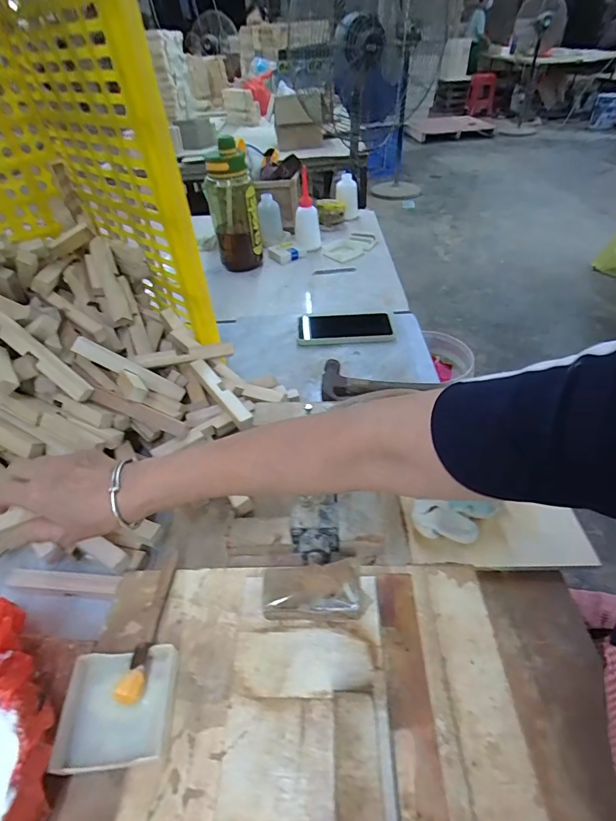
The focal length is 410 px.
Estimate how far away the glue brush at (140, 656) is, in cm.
34.4
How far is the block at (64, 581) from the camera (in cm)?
41.5
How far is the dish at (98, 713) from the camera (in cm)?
30.4
